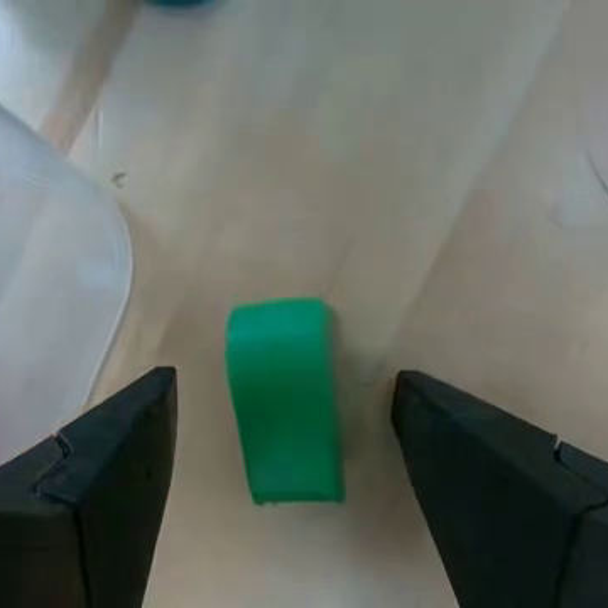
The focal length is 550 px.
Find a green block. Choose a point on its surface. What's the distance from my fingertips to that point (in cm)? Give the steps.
Where the fingertips would meet: pixel (292, 404), depth ≈ 11.0 cm
Green block: pixel (284, 401), depth ≈ 8.9 cm
Ahead = object depth - fingertip depth = 8.9 - 11.0 = -2.1 cm
Right of the fingertips ≈ -0.3 cm
Down from the fingertips ≈ -0.4 cm
Total distance = sqrt(ahead^2 + right^2 + down^2) = sqrt((-2.1)^2 + (-0.3)^2 + (-0.4)^2) = 2.2 cm
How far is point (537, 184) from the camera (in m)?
0.097
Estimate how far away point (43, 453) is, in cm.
7.1
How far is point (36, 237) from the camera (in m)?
0.119
